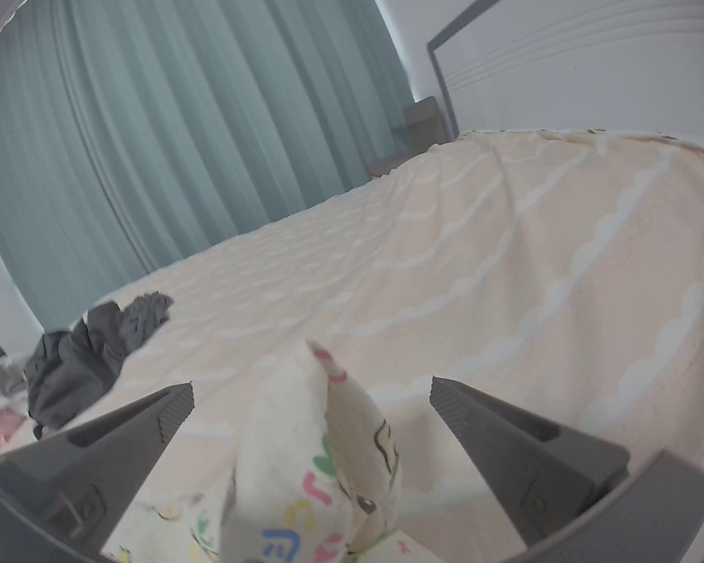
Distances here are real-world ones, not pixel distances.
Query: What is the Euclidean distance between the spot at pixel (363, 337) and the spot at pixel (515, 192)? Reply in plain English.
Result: Between the spot at pixel (363, 337) and the spot at pixel (515, 192), the distance is 202 mm.
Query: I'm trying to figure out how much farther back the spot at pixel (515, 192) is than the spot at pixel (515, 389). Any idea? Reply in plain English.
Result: The front-to-back separation from the spot at pixel (515, 389) back to the spot at pixel (515, 192) is 77 mm.
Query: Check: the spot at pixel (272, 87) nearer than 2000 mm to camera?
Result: yes
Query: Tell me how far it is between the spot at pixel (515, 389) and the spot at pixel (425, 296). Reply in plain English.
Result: The real-world distance between the spot at pixel (515, 389) and the spot at pixel (425, 296) is approximately 126 mm.
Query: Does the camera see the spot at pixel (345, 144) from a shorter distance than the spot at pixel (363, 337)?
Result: no
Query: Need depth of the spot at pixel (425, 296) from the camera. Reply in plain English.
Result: Measured from the camera, the spot at pixel (425, 296) is 252 mm away.
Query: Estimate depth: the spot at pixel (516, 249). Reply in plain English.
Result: The spot at pixel (516, 249) has a depth from the camera of 197 mm.
